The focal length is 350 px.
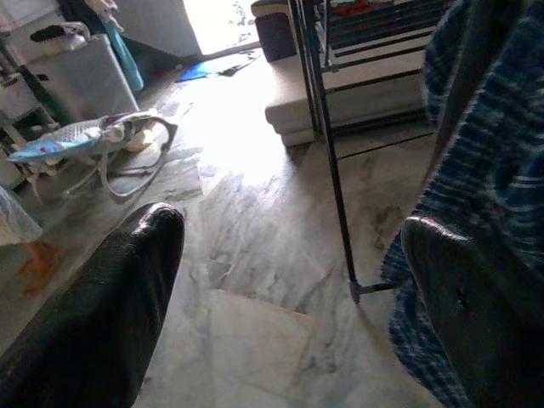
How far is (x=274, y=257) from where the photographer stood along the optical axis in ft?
3.087

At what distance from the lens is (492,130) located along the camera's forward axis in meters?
0.183

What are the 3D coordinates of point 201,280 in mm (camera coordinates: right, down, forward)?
(-200, 209, 939)

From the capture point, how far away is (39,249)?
1113mm

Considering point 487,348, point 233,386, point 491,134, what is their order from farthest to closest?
point 233,386
point 491,134
point 487,348

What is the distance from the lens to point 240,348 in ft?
2.549

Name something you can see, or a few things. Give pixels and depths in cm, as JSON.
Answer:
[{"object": "baby bouncer", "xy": [102, 140], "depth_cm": 123.5}]

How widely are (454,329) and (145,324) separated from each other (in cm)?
6.7

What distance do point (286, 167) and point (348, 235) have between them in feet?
1.773

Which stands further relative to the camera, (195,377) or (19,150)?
(19,150)

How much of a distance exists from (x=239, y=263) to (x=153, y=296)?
0.894 metres

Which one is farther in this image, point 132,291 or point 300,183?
point 300,183

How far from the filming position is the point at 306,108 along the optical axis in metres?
1.194

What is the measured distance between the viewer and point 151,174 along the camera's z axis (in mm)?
1410

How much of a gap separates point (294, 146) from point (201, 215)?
1.448 ft

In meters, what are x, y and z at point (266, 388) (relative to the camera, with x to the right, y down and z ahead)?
(-0.018, 0.377, 0.700)

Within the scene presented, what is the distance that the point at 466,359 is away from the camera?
7.2cm

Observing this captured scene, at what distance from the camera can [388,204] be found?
0.970 m
